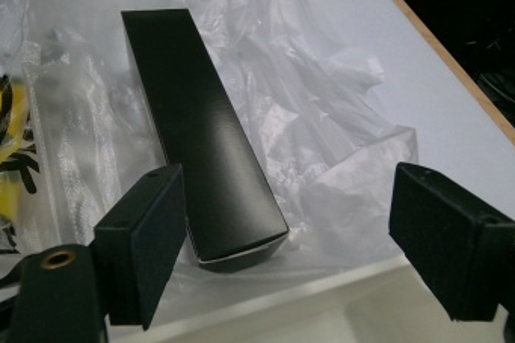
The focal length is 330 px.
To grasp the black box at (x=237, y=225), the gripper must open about 0.05 metres.
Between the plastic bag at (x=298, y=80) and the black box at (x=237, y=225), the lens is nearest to the black box.
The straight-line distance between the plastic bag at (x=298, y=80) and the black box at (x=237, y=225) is 0.15 metres.
